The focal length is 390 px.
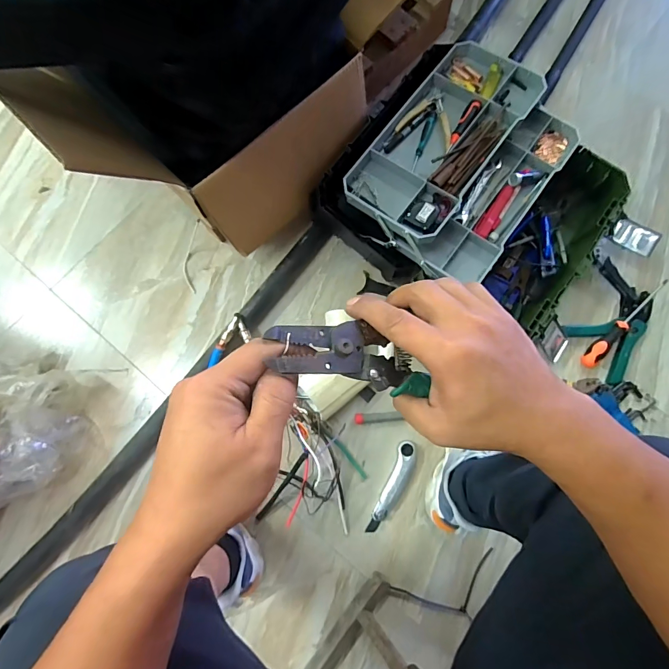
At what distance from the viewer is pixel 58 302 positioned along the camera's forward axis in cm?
80.4

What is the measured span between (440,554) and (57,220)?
1045 mm

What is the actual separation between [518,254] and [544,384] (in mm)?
656

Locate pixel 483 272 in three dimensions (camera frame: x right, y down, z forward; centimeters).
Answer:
(25.7, -10.6, 67.1)

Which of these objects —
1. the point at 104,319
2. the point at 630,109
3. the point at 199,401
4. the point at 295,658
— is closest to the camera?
the point at 199,401

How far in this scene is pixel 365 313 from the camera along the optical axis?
0.25 m

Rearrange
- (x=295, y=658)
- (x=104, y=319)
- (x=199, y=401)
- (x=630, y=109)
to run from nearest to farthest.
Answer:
1. (x=199, y=401)
2. (x=295, y=658)
3. (x=104, y=319)
4. (x=630, y=109)

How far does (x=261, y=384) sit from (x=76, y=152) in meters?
0.42

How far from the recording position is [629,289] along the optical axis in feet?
2.65

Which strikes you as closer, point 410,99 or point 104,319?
point 410,99

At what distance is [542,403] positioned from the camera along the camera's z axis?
0.23m

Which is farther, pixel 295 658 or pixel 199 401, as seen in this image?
pixel 295 658

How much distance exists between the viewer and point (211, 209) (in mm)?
633

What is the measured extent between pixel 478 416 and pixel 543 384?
0.05 m

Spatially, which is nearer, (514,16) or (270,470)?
(270,470)

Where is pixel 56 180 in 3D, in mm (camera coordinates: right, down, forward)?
(-618, -342, 864)

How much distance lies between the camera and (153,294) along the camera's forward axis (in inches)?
31.71

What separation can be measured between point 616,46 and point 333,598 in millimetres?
1434

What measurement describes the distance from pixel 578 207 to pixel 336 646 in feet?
3.17

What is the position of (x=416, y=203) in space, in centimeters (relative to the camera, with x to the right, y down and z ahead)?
(13.7, -21.9, 65.3)

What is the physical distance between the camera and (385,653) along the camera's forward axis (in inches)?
23.72

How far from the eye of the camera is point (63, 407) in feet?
2.42

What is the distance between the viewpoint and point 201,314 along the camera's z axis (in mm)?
788
